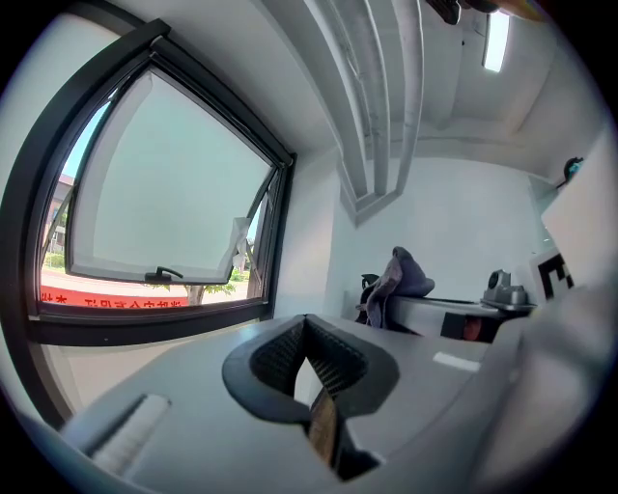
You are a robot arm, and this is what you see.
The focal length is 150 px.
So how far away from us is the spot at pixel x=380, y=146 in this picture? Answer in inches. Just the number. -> 34.0
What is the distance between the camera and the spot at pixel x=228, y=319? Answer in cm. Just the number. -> 49.4
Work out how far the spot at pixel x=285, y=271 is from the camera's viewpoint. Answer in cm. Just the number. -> 70.3
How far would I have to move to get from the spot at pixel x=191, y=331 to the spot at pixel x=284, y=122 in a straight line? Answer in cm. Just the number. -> 94.2
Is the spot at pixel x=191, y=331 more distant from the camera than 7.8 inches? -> Yes
